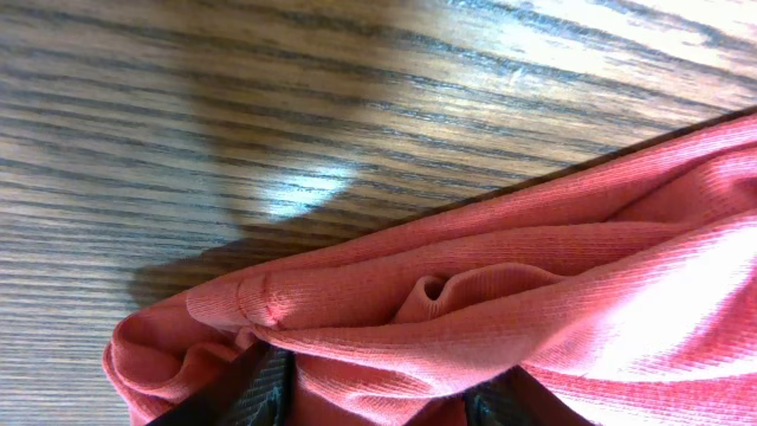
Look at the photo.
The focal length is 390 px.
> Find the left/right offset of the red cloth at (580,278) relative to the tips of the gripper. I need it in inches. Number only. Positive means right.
1.4
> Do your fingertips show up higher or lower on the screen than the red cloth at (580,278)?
lower
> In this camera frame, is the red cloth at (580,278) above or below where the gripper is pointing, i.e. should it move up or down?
up
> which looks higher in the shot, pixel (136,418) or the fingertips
the fingertips
